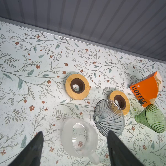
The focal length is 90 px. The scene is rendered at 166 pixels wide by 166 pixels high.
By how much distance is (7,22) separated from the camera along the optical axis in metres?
0.38

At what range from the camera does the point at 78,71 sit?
0.42m

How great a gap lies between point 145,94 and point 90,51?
1.048 ft

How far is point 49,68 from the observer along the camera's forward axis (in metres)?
0.37

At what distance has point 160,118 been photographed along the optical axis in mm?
399

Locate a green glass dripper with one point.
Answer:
(151, 120)

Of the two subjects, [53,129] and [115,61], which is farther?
[115,61]

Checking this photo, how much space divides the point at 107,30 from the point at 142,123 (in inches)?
17.11

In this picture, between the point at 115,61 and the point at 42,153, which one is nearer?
the point at 42,153

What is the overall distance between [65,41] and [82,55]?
4.08 inches

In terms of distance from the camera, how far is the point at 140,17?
0.45m

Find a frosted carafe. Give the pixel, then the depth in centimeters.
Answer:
(79, 138), 32.1 centimeters

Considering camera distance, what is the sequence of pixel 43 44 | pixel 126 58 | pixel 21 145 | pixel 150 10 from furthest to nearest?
pixel 126 58, pixel 150 10, pixel 43 44, pixel 21 145

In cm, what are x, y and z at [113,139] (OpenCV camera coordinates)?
(2.6, 4.6, 8.3)

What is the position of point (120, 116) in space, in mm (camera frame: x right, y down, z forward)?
(123, 105, 323)

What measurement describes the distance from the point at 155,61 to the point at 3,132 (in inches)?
35.42

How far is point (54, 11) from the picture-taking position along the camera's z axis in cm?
39.7

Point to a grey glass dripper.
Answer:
[109, 117]

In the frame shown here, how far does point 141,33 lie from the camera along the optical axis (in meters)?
0.53

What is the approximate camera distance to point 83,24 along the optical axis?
1.515 ft
